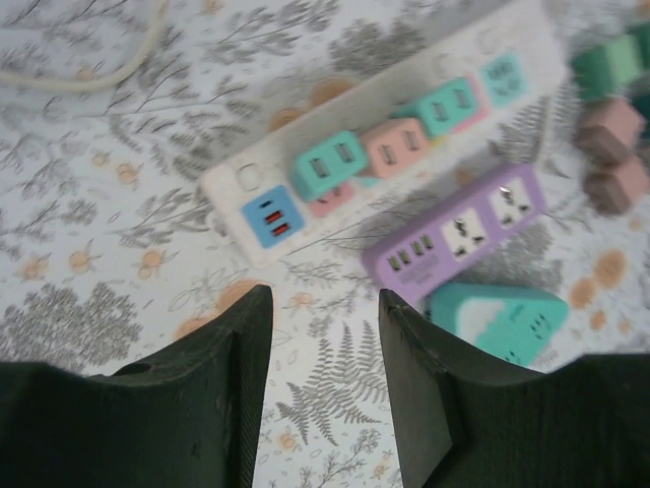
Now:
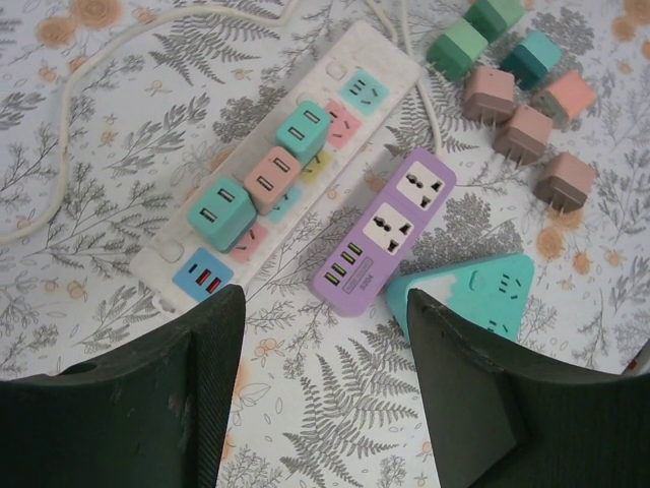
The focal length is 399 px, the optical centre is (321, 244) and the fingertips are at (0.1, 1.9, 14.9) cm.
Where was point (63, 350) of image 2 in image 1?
[97, 234]
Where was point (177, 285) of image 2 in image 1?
[244, 216]
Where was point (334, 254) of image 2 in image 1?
[406, 240]
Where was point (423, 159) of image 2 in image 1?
[525, 177]
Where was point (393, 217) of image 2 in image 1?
[473, 224]
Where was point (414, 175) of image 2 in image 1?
[510, 190]
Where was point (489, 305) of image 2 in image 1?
[516, 338]
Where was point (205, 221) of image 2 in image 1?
[312, 172]
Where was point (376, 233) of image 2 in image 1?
[450, 233]
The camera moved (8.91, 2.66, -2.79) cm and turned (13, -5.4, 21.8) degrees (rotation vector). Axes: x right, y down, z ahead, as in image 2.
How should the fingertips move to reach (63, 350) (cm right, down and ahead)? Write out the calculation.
Match in image 1: (97, 234)
Lens distortion: small
With the camera's turn undone = (97, 234) rotated by (-13, 5.4, -21.8) degrees = (164, 400)
Disparity in x = 164 − 63 = 101 px
Pixels from centre = 164 − 321 = -157 px
Depth = (focal length × move right − pixels from centre × move ahead) ÷ disparity = (399 × 8.91 − (-157) × (-2.79)) ÷ 101 = (3555.09 − 438.03) ÷ 101 = 3117.06 ÷ 101 = 30.9 cm
Right of the camera ≈ -20.2 cm
Down from the camera ≈ 8.3 cm
From the fingertips = (right, down, depth) − fingertips = (-20.2, 8.3, 30.9) − (0.1, 1.9, 14.9) = (-20.3, 6.4, 16.0) cm
If I closed now, would that point be between the fingertips? no
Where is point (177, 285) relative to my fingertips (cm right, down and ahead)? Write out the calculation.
Match in image 1: (244, 216)
Lens distortion: small
With the camera's turn undone = (244, 216) rotated by (-13, 5.4, -21.8) degrees = (293, 329)
Disparity in x = 293 − 177 = 116 px
Pixels from centre = 293 − 321 = -28 px
Depth = (focal length × move right − pixels from centre × move ahead) ÷ disparity = (399 × 8.91 − (-28) × (-2.79)) ÷ 116 = (3555.09 − 78.12) ÷ 116 = 3476.97 ÷ 116 = 30.0 cm
Right of the camera = (x − centre x) × depth ÷ focal length = (177 − 321) × 30.0 ÷ 399 = -10.8 cm
Down from the camera = (y − centre y) × depth ÷ focal length = (285 − 244) × 30.0 ÷ 399 = 3.1 cm
From the fingertips = (right, down, depth) − fingertips = (-10.8, 3.1, 30.0) − (0.1, 1.9, 14.9) = (-10.9, 1.2, 15.1) cm
If I closed now, would that point be between the fingertips? no
